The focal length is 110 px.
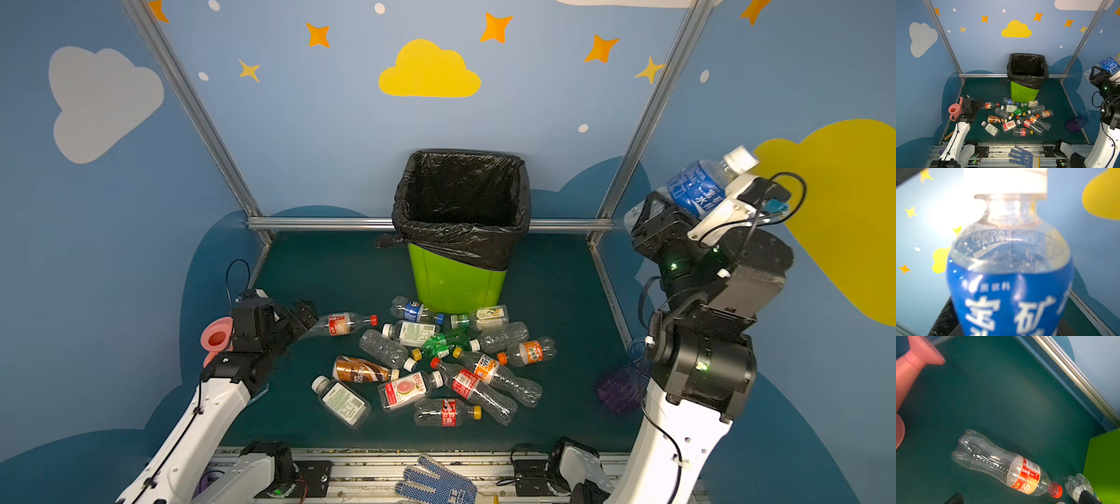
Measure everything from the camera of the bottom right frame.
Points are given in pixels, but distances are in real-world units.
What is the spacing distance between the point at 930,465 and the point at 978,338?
33.4 centimetres

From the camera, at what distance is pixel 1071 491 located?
0.869ft

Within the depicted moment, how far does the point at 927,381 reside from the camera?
0.263 m

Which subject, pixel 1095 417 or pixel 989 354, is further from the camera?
pixel 1095 417

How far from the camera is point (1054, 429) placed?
1.168 feet

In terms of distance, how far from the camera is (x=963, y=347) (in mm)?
331

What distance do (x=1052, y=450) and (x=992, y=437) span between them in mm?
181

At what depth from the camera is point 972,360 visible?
32.8 cm

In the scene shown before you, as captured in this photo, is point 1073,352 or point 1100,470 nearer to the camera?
point 1100,470

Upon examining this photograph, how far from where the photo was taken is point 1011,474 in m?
0.202

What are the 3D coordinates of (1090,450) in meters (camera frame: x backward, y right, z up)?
(-0.371, 0.298, -0.102)

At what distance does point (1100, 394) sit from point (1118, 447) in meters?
0.184

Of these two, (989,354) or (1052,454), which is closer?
(1052,454)

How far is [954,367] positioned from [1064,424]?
36.1 centimetres

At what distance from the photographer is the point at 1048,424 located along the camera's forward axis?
0.353 metres

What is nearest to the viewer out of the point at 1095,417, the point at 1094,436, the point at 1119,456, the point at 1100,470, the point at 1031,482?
the point at 1031,482

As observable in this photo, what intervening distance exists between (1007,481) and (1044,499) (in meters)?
0.133

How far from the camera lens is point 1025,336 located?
423mm

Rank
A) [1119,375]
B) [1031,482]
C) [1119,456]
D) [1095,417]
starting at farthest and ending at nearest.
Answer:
1. [1095,417]
2. [1119,375]
3. [1119,456]
4. [1031,482]

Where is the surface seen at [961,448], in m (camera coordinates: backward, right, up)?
(-0.210, -0.081, -0.048)

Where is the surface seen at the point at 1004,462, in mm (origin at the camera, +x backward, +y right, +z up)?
(-206, -5, -74)

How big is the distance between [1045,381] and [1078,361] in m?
0.128

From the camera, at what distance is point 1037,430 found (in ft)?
1.075
